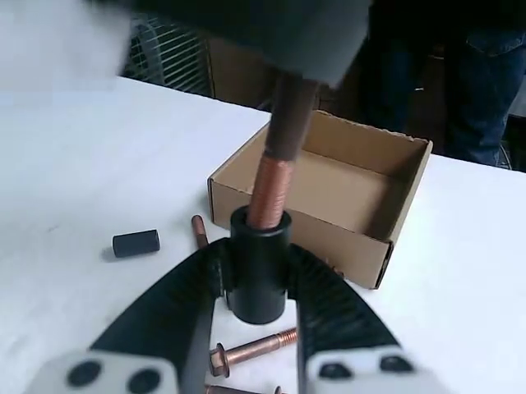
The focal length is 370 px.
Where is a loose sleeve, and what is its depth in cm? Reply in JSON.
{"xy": [136, 243], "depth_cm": 29.5}
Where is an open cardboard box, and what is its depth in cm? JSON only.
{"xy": [329, 238], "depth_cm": 27.1}
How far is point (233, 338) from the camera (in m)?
0.250
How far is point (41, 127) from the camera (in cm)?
45.2
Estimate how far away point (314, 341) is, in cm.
8.4
